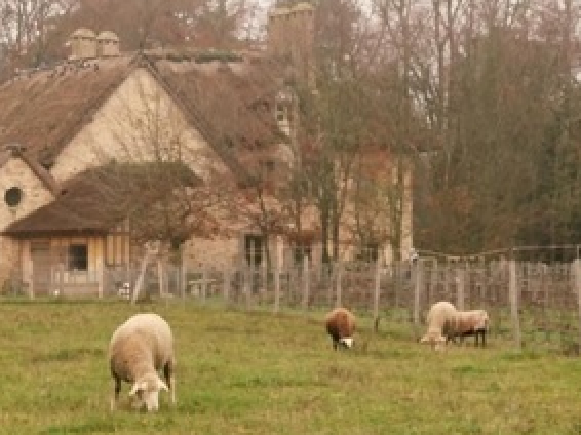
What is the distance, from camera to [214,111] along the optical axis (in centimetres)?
5628

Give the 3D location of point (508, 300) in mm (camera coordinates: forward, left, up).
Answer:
(30002, -3519, -1339)

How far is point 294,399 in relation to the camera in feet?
62.5

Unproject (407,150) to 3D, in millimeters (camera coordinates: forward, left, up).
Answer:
(49639, -3151, 1799)

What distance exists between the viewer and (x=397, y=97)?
166ft

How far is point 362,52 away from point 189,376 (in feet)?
101

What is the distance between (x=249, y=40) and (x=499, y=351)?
155 feet

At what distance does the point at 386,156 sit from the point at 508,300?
19821 mm

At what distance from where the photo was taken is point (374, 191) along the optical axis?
49.3 meters

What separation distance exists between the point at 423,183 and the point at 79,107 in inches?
543

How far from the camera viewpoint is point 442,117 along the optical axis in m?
53.8

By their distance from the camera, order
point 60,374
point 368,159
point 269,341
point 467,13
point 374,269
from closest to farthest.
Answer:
point 60,374
point 269,341
point 374,269
point 368,159
point 467,13

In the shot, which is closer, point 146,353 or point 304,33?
point 146,353

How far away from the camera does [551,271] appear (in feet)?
94.0

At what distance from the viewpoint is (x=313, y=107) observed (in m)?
50.3

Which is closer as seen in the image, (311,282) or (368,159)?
(311,282)

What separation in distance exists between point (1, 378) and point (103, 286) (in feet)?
102

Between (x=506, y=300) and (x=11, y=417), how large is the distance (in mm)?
14452

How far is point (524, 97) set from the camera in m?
54.7

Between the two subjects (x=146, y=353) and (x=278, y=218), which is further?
(x=278, y=218)

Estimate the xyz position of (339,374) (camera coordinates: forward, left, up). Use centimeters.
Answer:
(2228, -59, -188)

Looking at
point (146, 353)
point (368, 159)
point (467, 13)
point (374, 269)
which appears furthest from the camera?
point (467, 13)

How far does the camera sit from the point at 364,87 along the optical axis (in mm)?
49700
